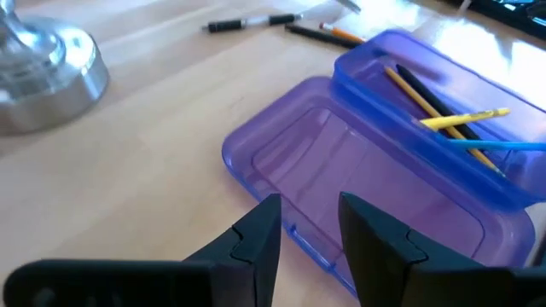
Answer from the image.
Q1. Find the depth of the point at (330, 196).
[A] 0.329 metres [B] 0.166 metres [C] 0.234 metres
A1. C

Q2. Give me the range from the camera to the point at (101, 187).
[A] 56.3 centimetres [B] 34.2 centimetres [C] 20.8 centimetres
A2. C

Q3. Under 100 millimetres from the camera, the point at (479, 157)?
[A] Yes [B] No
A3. B

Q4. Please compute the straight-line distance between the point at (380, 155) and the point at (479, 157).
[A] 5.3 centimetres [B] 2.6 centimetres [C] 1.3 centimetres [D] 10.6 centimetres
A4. D

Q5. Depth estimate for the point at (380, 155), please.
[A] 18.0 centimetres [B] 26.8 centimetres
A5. B

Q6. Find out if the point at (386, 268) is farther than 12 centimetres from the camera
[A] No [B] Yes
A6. A

